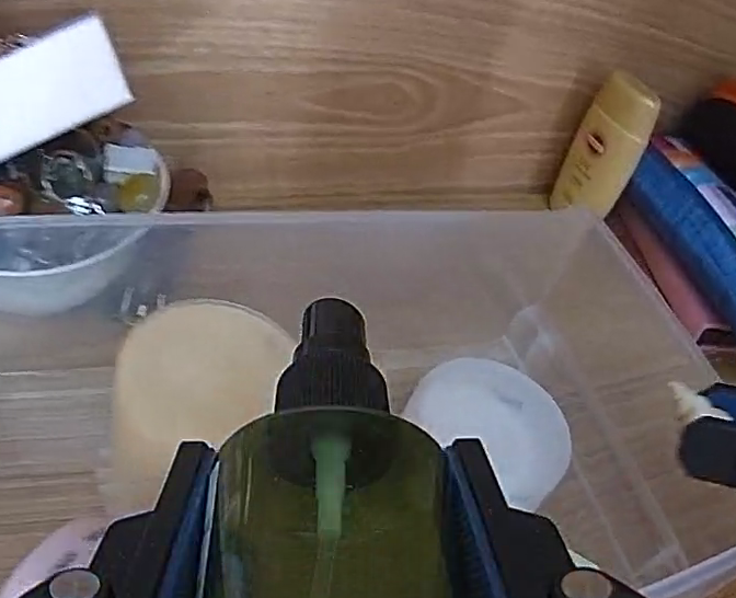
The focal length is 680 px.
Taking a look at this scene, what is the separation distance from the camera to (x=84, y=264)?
0.707 ft

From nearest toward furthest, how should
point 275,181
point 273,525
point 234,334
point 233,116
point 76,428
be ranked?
point 273,525, point 234,334, point 76,428, point 233,116, point 275,181

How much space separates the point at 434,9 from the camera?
32.0 cm

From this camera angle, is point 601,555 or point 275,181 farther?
point 275,181

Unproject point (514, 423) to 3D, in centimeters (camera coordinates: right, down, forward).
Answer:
(5.4, 4.6, 24.3)

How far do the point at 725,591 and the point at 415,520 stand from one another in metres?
0.238

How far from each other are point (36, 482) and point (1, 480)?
0.013 meters

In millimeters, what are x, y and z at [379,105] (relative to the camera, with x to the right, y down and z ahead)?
(7, -103, 350)

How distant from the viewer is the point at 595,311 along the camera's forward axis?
0.922 feet

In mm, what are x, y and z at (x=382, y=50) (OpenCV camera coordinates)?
(8, -126, 327)

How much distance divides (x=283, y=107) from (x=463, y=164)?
0.127m

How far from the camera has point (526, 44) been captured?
357 millimetres

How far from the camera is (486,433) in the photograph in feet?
0.774

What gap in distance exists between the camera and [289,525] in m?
0.087

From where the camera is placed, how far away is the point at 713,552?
0.218m

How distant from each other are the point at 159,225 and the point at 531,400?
0.495 ft

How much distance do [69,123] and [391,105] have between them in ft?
0.615

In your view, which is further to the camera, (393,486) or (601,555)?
(601,555)

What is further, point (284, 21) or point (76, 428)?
point (284, 21)

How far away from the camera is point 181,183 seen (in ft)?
1.049

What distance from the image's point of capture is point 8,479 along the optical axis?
206 millimetres

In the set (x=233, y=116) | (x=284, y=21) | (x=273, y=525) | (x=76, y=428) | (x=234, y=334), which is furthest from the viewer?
(x=233, y=116)

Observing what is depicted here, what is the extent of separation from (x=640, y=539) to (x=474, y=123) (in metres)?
0.247
